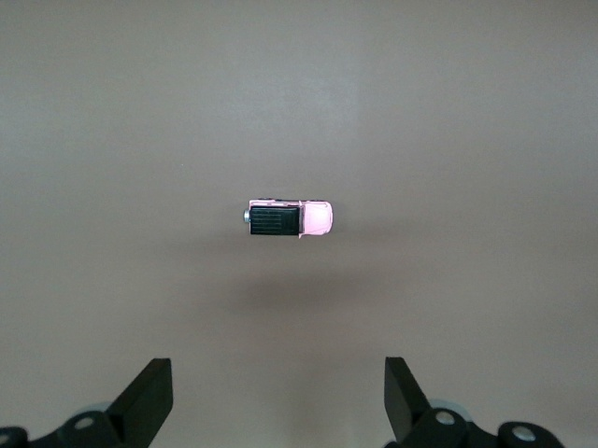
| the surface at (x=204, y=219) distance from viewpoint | 0.572 m. |
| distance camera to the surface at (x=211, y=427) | 0.640 m. |
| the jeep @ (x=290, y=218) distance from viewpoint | 0.520 m. |
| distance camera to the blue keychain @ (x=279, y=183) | Not in the image. |
